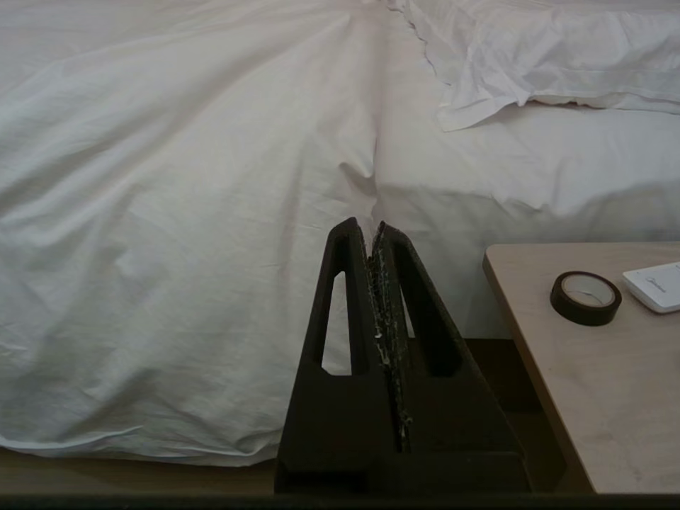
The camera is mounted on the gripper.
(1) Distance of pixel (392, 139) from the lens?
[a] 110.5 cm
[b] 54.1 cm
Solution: [b] 54.1 cm
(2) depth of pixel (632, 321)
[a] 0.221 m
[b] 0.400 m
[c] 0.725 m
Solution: [b] 0.400 m
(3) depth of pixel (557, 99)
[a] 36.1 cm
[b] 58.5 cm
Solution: [b] 58.5 cm
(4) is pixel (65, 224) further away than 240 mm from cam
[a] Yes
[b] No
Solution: [a] Yes
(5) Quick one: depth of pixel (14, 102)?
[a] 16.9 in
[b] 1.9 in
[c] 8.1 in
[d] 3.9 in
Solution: [a] 16.9 in
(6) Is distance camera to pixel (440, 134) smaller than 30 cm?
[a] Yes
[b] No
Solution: [b] No
